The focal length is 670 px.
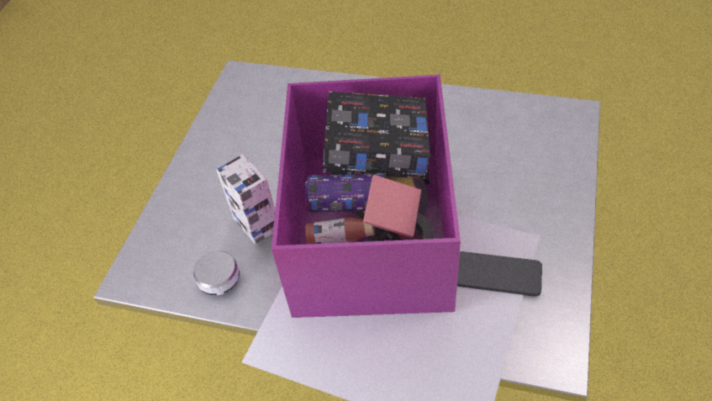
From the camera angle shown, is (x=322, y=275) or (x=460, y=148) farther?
(x=460, y=148)

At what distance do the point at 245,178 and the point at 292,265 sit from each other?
23.6 centimetres

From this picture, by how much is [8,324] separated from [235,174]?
1.24 m

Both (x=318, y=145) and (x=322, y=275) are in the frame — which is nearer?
(x=322, y=275)

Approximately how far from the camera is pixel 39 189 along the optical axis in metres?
2.42

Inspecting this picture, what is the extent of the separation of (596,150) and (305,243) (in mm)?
656

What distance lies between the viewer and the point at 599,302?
6.456ft

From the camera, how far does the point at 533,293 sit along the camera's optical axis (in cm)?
122.5

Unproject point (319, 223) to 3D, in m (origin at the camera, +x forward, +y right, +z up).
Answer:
(1.187, -0.066, -0.040)

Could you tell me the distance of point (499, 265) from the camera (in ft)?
4.16

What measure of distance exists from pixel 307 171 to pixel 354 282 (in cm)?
39.1

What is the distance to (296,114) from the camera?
1374 millimetres

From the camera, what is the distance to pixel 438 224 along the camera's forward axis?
1.35m

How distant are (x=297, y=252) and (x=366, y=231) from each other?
149 mm

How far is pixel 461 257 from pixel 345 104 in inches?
14.40

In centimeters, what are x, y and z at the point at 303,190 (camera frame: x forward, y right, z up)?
(143.0, -11.1, 2.2)

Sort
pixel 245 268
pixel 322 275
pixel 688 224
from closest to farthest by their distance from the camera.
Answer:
1. pixel 322 275
2. pixel 245 268
3. pixel 688 224

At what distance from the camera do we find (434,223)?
53.13 inches

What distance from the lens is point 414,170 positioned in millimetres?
1204

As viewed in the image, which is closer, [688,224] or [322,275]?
[322,275]

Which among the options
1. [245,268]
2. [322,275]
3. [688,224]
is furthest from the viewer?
[688,224]

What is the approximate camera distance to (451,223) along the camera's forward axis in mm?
1116

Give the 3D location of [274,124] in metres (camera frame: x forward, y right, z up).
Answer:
(1.570, -0.191, 0.177)
